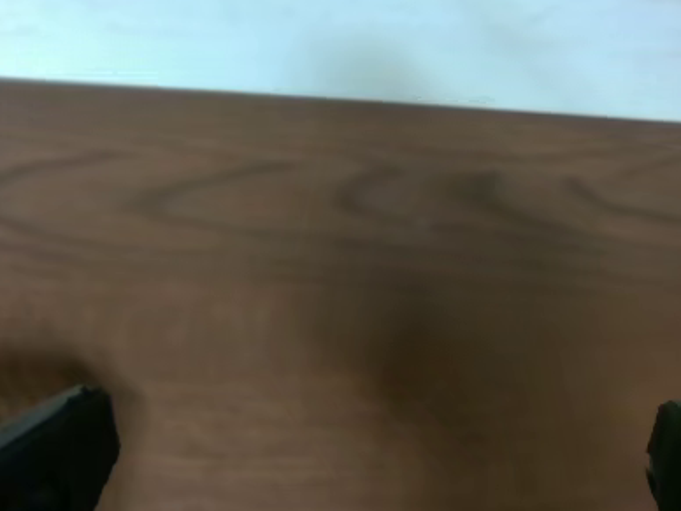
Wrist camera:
How far back from the lens is the spot at pixel (x=86, y=315)?
Answer:
around 34.6cm
How far back from the lens is the spot at pixel (x=443, y=86)?
Answer:
around 42.6cm
How far back from the lens is the spot at pixel (x=325, y=399)?
Answer:
around 32.5cm
How far back from the lens is the spot at pixel (x=602, y=50)?
Answer:
around 39.0cm
How far back from the lens is the spot at pixel (x=200, y=287)?
Answer:
around 35.8cm
How far back from the lens is the spot at pixel (x=99, y=352)?
Answer:
around 33.5cm
the depth at the spot at pixel (x=513, y=107)?
Answer:
around 44.1cm
What's the 3D distance the spot at pixel (x=99, y=352) to the spot at pixel (x=602, y=50)?
Answer:
around 38.6cm
